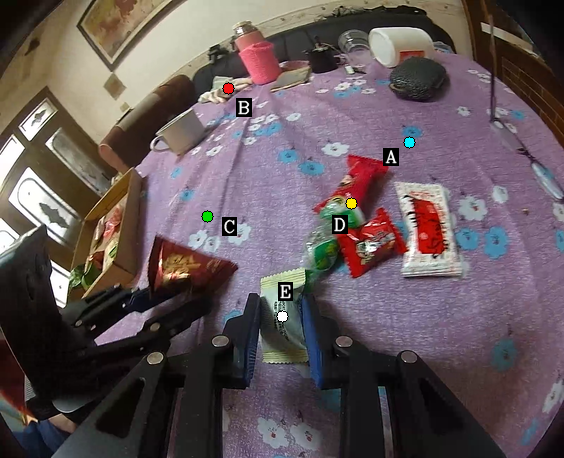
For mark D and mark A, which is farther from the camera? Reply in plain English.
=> It's mark A.
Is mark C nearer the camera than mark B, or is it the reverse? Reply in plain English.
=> Closer: mark C
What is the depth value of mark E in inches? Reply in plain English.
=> Looks like 4.5 in.
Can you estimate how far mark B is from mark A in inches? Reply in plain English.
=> Just about 19.8 in.
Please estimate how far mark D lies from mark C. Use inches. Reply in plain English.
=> They're about 5.9 in apart.
